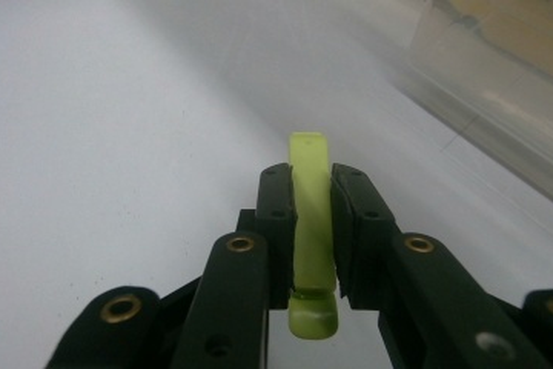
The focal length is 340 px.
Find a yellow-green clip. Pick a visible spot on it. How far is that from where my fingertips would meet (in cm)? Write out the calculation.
Where the fingertips would meet: pixel (309, 203), depth ≈ 11.2 cm
Yellow-green clip: pixel (312, 231), depth ≈ 9.0 cm
Forward = object depth − fingertip depth = 9.0 − 11.2 = -2.2 cm
Right of the fingertips ≈ -0.1 cm
Down from the fingertips ≈ 0.6 cm
Total distance = √(forward² + right² + down²) = √((-2.2)² + (-0.1)² + 0.6²) = 2.3 cm
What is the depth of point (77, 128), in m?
0.163
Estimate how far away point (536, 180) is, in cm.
15.1
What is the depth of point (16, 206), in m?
0.142
